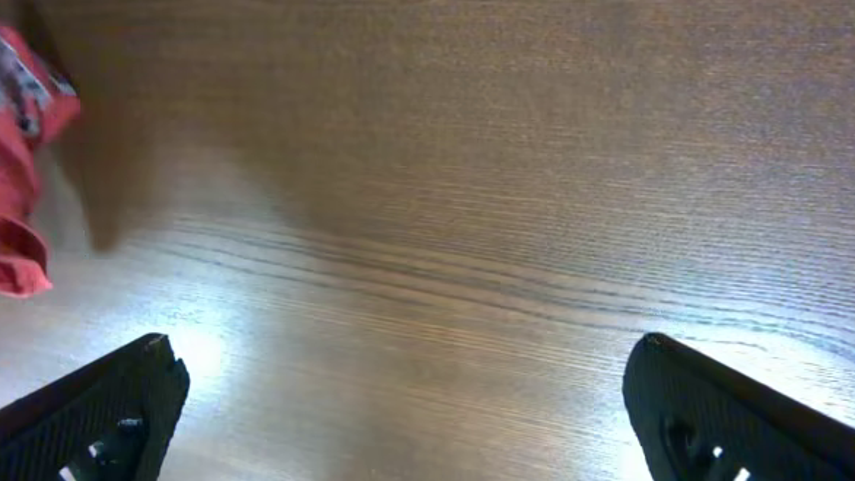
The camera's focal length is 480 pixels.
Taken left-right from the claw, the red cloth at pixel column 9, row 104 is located 24.6 cm to the left.
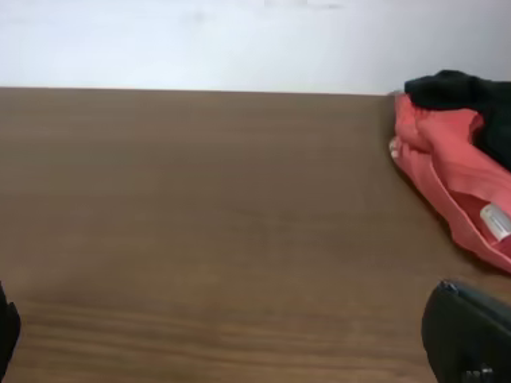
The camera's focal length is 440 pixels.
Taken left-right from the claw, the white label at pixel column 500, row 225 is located 20.9 cm to the right.
